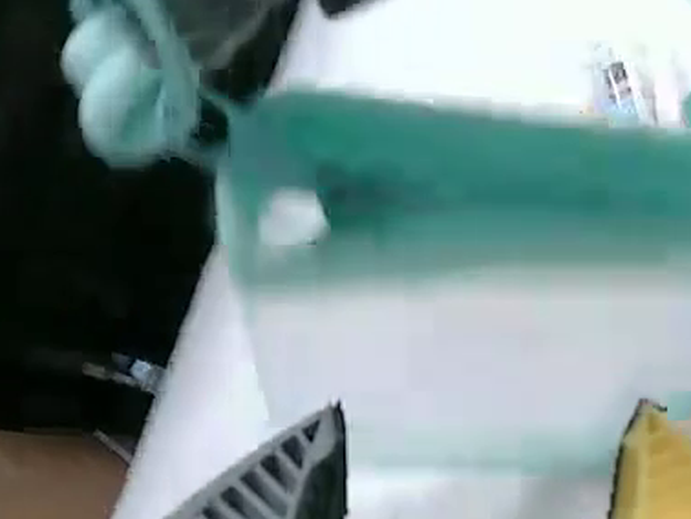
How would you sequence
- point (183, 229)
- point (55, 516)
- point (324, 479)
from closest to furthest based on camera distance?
point (324, 479) < point (183, 229) < point (55, 516)

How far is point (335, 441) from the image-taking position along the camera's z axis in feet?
0.39

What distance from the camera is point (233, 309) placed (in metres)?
0.52

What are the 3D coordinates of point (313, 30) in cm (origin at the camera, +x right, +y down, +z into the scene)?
(-2.0, -14.9, 55.3)

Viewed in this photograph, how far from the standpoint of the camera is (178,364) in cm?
55.2

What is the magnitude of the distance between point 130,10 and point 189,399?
445 mm

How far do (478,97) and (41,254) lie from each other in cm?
35.7

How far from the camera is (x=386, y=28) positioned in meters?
0.49

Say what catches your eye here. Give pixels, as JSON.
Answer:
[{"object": "pouch", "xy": [587, 285]}]

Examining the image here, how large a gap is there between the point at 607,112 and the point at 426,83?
0.13m

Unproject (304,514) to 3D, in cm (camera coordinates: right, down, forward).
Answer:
(-0.5, 3.2, 10.2)

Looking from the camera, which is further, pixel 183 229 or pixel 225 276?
pixel 183 229

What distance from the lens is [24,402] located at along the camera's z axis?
5.441ft

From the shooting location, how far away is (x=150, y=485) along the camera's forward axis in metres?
0.53

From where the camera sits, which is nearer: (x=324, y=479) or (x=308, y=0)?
(x=324, y=479)

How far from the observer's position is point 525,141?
4.75 inches

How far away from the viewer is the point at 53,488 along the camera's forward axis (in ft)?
4.33

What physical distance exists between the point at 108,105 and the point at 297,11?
0.49m
